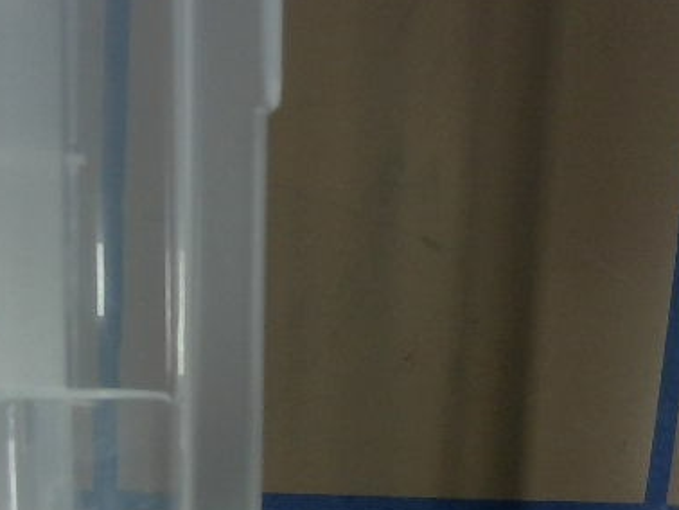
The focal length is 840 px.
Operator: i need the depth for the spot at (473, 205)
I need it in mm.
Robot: Approximately 348 millimetres
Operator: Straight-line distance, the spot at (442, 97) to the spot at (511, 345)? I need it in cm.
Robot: Approximately 10.7 centimetres
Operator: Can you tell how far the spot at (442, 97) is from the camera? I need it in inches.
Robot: Approximately 13.4 inches
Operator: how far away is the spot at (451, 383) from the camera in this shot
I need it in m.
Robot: Approximately 0.356 metres
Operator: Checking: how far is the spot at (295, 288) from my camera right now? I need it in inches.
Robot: Approximately 13.5 inches
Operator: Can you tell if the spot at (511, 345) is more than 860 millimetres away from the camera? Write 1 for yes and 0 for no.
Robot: 0
